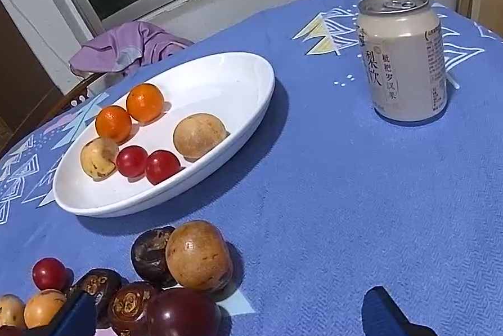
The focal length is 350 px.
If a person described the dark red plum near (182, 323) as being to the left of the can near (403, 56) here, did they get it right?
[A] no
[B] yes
B
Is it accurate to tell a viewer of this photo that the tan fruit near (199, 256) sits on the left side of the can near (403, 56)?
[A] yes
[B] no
A
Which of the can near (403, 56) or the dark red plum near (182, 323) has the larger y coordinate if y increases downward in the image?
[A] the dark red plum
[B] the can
A
